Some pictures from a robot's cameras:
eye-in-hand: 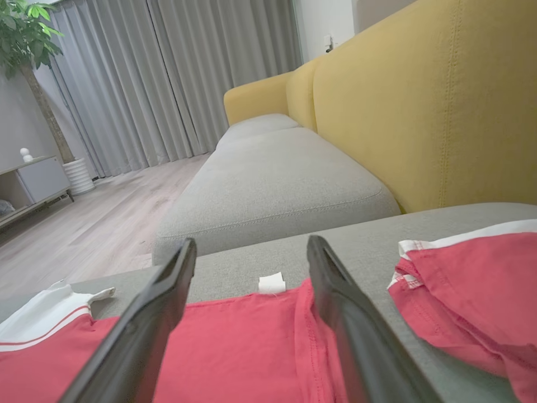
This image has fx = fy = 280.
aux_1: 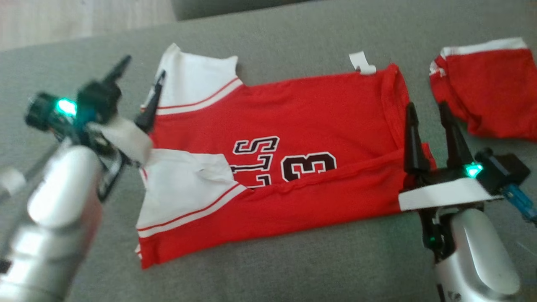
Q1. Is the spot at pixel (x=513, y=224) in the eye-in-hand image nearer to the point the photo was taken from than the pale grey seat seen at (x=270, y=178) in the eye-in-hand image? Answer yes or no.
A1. Yes.

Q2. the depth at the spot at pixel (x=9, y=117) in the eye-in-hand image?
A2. 2.50m.

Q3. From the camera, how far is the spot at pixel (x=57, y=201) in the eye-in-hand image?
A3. 2.88m.

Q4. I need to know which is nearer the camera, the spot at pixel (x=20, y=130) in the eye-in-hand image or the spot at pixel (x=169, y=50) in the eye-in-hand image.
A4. The spot at pixel (x=20, y=130) in the eye-in-hand image.

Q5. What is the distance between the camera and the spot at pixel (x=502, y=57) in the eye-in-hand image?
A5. 0.42m.

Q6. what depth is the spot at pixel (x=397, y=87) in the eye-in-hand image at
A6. 0.58m.

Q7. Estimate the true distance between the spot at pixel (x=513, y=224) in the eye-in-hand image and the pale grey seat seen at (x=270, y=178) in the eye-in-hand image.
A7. 0.51m.

